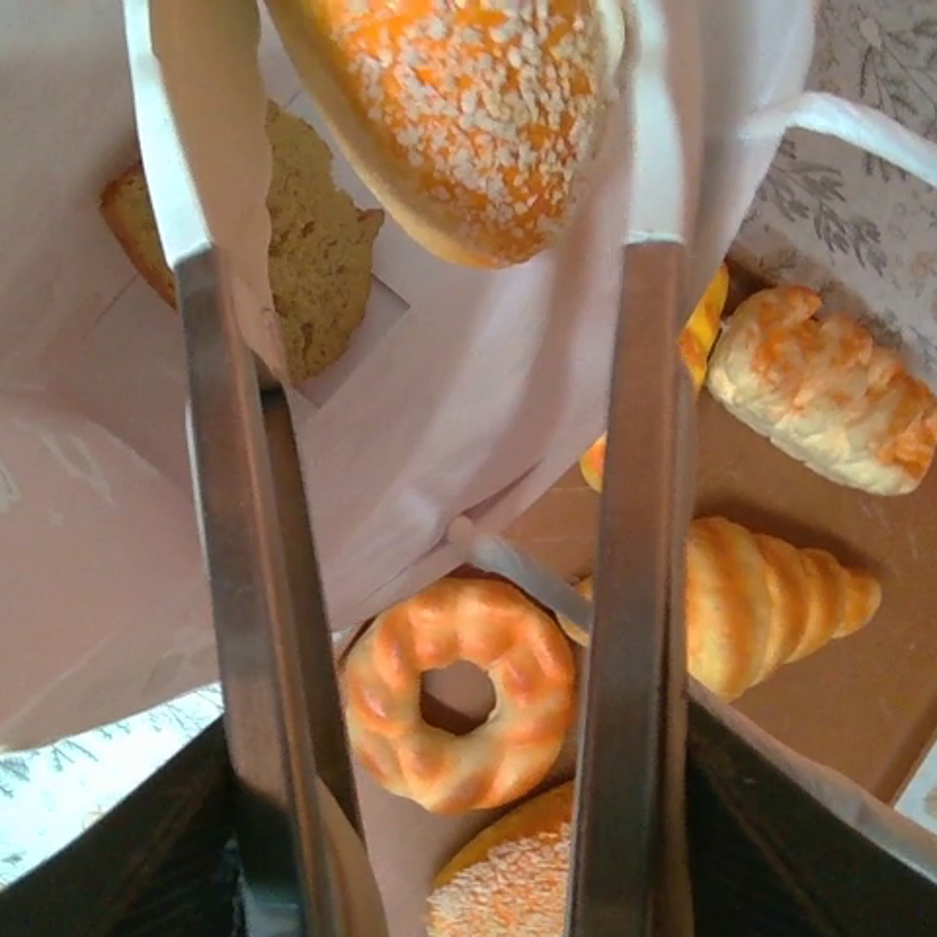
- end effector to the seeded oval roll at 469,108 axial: 49 mm
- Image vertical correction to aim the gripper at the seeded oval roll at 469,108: Up
